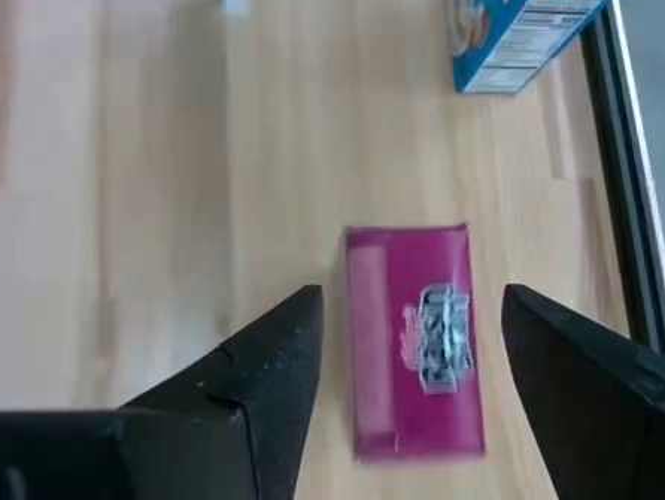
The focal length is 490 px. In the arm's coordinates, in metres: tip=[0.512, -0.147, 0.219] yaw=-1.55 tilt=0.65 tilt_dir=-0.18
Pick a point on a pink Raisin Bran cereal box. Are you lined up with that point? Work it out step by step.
Pink Raisin Bran cereal box: at (409, 266)
Where the gripper would land if lowered straight down: (391, 327)
Offset right in the picture ≈ 0.005 m
Offset up in the picture ≈ 0.019 m
Picture right, in the arm's axes = (cos(yaw), sin(yaw)) = (cos(-1.55), sin(-1.55)) = (0.021, -1.000)
Picture up, in the arm's axes = (-sin(yaw), cos(yaw)) = (1.000, 0.021)
Move = offset right × picture right + offset up × picture up = 0.005 × (0.021, -1.000) + 0.019 × (1.000, 0.021) = (0.019, -0.005) m
Goal = tip + move = (0.512, -0.147) + (0.019, -0.005) = (0.531, -0.152) m
Length of the move = √(0.019² + (-0.005)²) = 0.01965 m
Lined up (within 0.02 m)? 0.01965 < 0.02, so yes
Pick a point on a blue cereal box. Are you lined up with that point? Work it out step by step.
Blue cereal box: at (522, 5)
Where the gripper would land if lowered straight down: (391, 327)
Offset right in the picture ≈ 0.065 m
Offset up in the picture ≈ 0.147 m
Picture right, in the arm's axes = (cos(yaw), sin(yaw)) = (cos(-1.55), sin(-1.55)) = (0.021, -1.000)
Picture up, in the arm's axes = (-sin(yaw), cos(yaw)) = (1.000, 0.021)
Move = offset right × picture right + offset up × picture up = 0.065 × (0.021, -1.000) + 0.147 × (1.000, 0.021) = (0.148, -0.062) m
Goal = tip + move = (0.512, -0.147) + (0.148, -0.062) = (0.660, -0.209) m
Length of the move = √(0.148² + (-0.062)²) = 0.160 m
Lined up (within 0.02 m)? 0.160 ≥ 0.02, so no
